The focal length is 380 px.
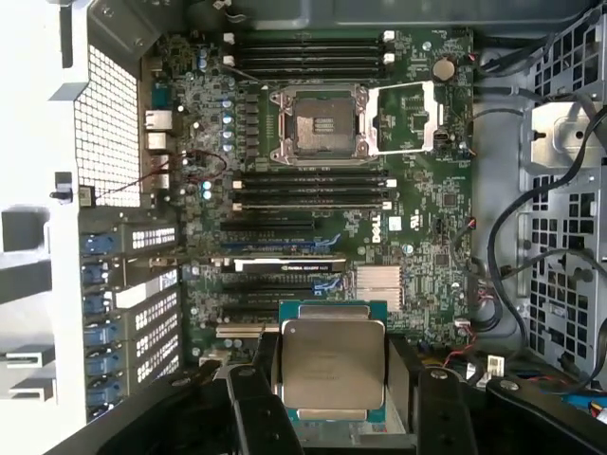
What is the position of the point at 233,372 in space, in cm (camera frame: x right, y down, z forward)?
(-2.1, 4.2, 11.2)

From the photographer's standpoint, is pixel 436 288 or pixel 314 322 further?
pixel 436 288

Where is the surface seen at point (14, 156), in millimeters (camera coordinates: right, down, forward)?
(-303, -79, 387)

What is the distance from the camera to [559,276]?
33.1 centimetres

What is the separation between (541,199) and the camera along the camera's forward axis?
0.359 m

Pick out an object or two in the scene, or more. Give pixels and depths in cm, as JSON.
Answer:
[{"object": "green board", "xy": [417, 246], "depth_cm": 36.8}, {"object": "cpu", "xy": [332, 364], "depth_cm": 15.6}]

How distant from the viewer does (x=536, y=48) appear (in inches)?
14.33

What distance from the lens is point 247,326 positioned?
36.0 centimetres

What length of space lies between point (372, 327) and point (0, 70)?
0.458m

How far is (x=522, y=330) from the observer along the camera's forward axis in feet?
1.116

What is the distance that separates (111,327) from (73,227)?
0.252ft

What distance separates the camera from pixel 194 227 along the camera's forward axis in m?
0.368

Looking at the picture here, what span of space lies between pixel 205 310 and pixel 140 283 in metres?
0.096

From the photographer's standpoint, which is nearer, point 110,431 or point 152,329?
point 110,431

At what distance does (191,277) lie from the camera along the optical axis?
0.370 meters

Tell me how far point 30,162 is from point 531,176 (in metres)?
0.510

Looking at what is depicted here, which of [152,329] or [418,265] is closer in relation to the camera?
[152,329]

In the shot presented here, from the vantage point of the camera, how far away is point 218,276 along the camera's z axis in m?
0.369
